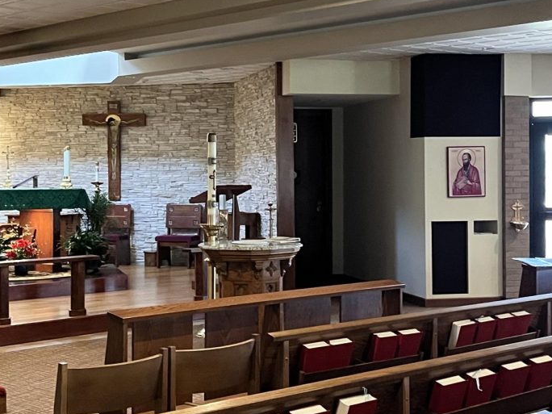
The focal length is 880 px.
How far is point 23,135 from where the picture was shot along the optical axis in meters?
13.3

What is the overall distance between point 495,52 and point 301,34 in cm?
234

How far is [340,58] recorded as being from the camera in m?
9.76

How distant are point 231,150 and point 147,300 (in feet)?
13.2

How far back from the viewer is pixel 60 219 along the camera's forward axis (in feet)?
35.9

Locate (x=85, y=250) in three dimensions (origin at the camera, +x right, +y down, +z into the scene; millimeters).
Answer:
(-2063, 470, 9519)

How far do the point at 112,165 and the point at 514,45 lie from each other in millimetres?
6510

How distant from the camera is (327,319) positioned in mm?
5125

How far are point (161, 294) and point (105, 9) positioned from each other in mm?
3514

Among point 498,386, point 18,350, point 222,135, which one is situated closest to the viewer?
point 498,386

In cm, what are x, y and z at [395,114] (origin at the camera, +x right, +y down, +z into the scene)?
(141, -110, 1041)

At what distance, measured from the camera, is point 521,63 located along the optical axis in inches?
382

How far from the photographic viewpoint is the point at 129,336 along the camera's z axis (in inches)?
167

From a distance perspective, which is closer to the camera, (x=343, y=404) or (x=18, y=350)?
(x=343, y=404)

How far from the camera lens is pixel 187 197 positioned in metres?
13.1

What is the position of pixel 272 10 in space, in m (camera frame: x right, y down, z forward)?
(-0.03, -1.48, 6.59)

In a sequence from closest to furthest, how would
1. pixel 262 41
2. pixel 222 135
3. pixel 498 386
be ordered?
pixel 498 386 → pixel 262 41 → pixel 222 135

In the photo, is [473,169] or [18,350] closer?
[18,350]

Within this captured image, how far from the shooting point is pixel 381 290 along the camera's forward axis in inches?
198

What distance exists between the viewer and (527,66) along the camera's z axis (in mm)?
9723

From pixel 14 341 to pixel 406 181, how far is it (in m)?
4.76

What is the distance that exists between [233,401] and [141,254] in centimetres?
1066

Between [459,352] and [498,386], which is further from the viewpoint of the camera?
[459,352]
